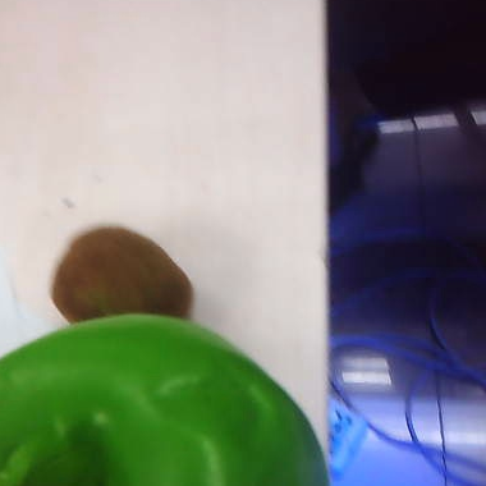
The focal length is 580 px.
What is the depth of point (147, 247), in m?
0.267
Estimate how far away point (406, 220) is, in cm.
105.6
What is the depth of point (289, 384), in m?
0.271
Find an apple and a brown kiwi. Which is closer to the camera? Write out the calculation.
Apple: pixel (122, 464), depth: about 8.6 cm
Brown kiwi: pixel (122, 275), depth: about 26.0 cm
Comparison: 8.6 < 26.0
Closer to the camera: apple
